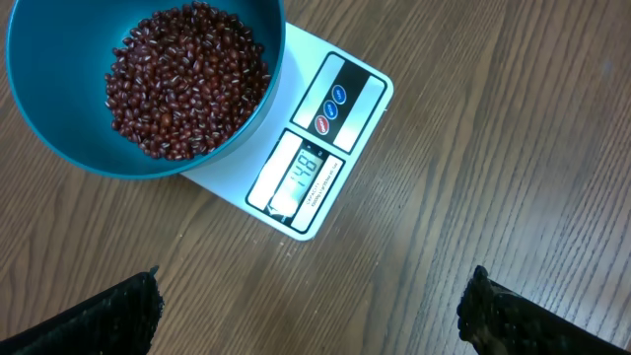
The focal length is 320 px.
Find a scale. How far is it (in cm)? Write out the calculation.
Location: (279, 177)
Edges: (245, 210), (338, 49)
Apparent size = √((338 − 245)² + (210 − 49)²) = 186 px
Real size ≈ 15.1 cm
Depth = focal length × real size ÷ apparent size = 320 × 15.1 ÷ 186 = 26.0 cm
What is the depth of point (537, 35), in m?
0.27
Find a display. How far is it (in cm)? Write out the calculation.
Location: (306, 167)
Edges: (279, 213), (312, 154)
Apparent size = √((312 − 279)² + (213 − 154)²) = 68 px
Real size ≈ 5.4 cm
Depth = focal length × real size ÷ apparent size = 320 × 5.4 ÷ 68 = 25.4 cm
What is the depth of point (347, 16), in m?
0.28
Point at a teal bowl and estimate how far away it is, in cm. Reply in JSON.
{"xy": [64, 34], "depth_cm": 21.3}
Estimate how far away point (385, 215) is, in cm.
26.2
